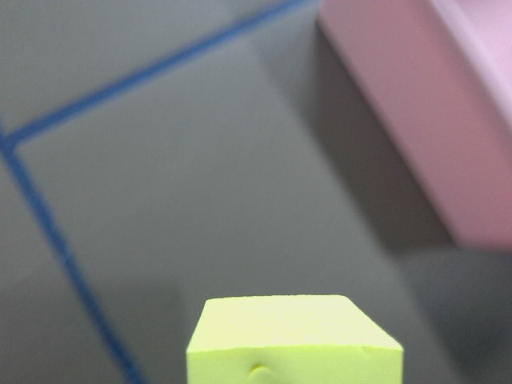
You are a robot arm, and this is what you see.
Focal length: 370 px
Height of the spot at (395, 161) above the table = 0.0cm
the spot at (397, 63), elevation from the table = 5.5cm
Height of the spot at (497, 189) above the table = 6.6cm
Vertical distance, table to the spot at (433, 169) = 2.4cm
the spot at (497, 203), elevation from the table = 6.0cm
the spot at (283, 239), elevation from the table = 0.0cm
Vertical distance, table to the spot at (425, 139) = 3.5cm
